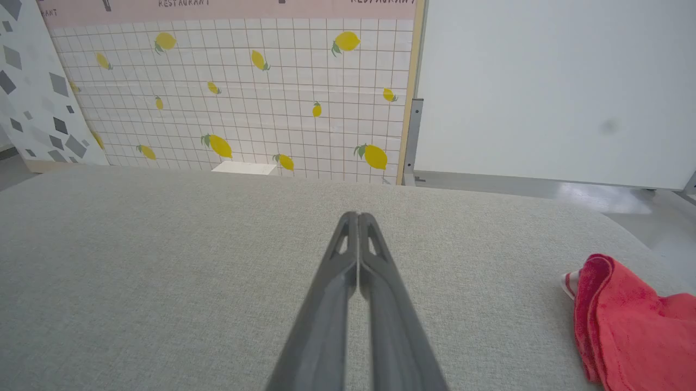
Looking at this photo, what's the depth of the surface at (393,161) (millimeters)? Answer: 945 mm
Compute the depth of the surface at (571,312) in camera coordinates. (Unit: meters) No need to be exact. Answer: 0.24 m
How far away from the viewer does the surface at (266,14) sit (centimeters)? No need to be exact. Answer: 76 cm
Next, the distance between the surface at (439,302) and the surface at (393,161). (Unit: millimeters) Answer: 735 mm
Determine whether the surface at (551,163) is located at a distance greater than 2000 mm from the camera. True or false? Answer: False
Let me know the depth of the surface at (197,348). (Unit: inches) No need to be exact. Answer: 8 in
